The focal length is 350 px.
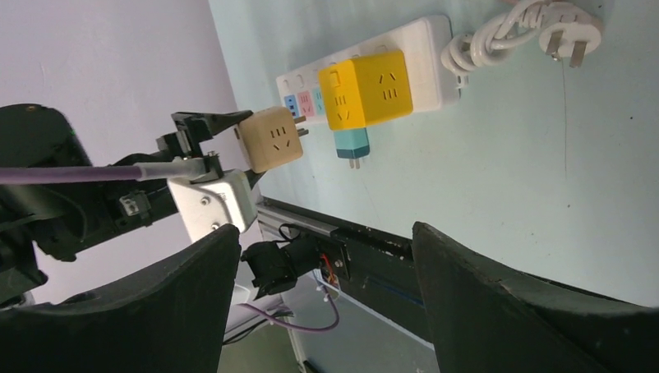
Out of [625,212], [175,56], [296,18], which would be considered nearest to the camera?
[625,212]

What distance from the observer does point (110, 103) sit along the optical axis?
28.63 inches

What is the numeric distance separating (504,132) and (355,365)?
0.588 meters

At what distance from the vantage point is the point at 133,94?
74.9cm

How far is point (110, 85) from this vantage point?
0.724m

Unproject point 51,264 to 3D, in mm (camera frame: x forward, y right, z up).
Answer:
(703, -563, -159)

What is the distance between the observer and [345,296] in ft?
2.115

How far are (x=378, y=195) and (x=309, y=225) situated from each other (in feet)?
0.763

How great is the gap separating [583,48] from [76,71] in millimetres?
826

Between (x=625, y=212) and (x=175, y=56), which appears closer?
(x=625, y=212)

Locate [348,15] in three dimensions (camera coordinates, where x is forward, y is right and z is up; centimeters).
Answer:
(40.6, 2.2, 19.8)

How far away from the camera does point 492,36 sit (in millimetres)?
252

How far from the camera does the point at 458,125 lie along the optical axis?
332 mm

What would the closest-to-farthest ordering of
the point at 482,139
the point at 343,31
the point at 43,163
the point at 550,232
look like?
the point at 43,163
the point at 550,232
the point at 482,139
the point at 343,31

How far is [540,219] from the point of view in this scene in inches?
11.60

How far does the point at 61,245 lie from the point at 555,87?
38.1 cm

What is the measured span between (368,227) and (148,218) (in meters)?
0.323

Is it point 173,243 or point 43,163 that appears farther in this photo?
point 173,243

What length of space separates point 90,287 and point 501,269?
2.874 ft

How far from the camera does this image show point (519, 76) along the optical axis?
0.891 ft

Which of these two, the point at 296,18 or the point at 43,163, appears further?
the point at 296,18

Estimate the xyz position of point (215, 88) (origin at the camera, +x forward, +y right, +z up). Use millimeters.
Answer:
(837, -272, 234)

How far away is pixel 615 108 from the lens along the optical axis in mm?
228
